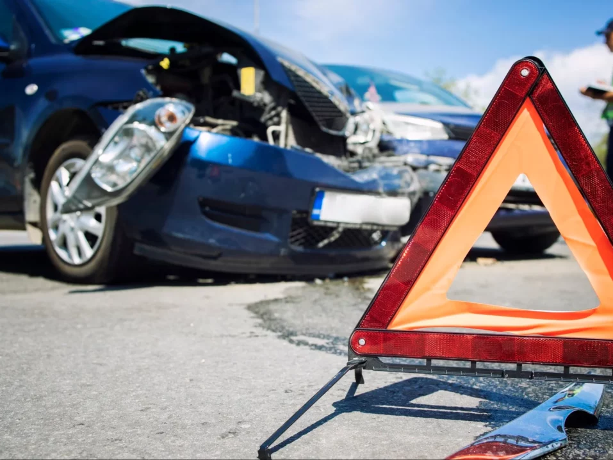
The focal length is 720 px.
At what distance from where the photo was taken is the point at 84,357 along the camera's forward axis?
8.44ft

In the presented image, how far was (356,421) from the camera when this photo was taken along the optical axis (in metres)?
1.92

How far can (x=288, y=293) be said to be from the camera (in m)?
3.97

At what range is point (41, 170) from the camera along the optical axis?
4436mm

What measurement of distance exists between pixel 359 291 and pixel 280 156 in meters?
0.89

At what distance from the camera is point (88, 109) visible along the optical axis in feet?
13.2

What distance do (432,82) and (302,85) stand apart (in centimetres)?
340

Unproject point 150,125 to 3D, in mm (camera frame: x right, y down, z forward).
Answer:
(-798, -537, 3675)

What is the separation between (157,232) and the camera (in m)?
3.87

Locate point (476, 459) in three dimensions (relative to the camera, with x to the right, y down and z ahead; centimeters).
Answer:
(37, 50, 158)

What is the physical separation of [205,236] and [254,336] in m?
1.07

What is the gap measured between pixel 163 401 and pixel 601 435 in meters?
1.19

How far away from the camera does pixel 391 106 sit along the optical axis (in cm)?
633

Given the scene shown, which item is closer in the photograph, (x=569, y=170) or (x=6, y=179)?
(x=569, y=170)

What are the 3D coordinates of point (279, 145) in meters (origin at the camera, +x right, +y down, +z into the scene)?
(-0.16, -0.52, 4.39)

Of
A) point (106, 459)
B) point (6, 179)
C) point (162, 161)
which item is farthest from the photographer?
point (6, 179)

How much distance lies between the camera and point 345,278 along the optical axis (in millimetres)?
4638

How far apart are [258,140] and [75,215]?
44.3 inches

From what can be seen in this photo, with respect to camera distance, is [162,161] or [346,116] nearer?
[162,161]

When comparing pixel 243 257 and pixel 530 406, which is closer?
pixel 530 406

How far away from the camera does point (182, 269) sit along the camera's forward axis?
16.5 ft

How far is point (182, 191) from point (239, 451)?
230cm

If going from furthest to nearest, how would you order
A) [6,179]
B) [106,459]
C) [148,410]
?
[6,179] → [148,410] → [106,459]
